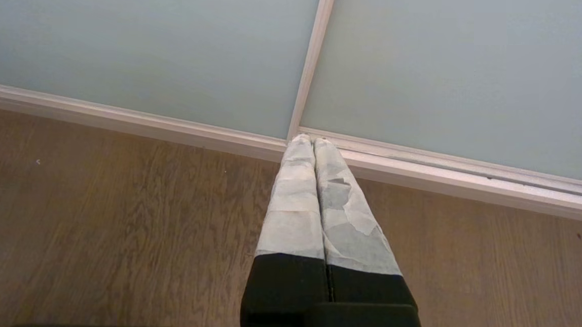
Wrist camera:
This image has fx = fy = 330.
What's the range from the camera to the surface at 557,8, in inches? 15.3 in
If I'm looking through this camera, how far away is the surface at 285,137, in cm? 71.3 cm
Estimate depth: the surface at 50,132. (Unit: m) 0.752 m
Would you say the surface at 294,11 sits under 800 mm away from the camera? yes
